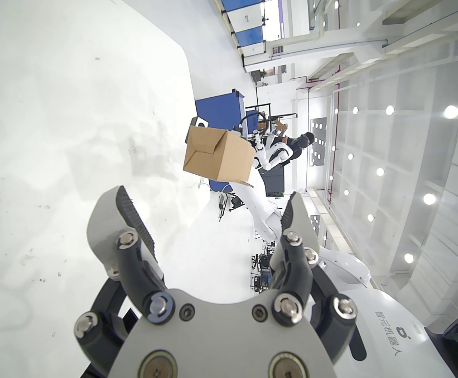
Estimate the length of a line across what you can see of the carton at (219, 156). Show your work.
Physical span ≈ 8.1 cm
Endpoints: (215, 180), (224, 129)
Span in pixels = √((224 - 215)² + (180 - 129)²) = 52 px
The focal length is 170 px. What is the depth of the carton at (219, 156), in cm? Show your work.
Depth = focal length · physical span / span in pixels = 170 · 8.1 / 52 = 26.5 cm
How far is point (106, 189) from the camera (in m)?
0.294
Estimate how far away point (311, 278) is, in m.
0.076
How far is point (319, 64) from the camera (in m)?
6.482
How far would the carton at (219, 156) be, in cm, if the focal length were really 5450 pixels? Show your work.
Depth = focal length · physical span / span in pixels = 5450 · 8.1 / 52 = 848.9 cm
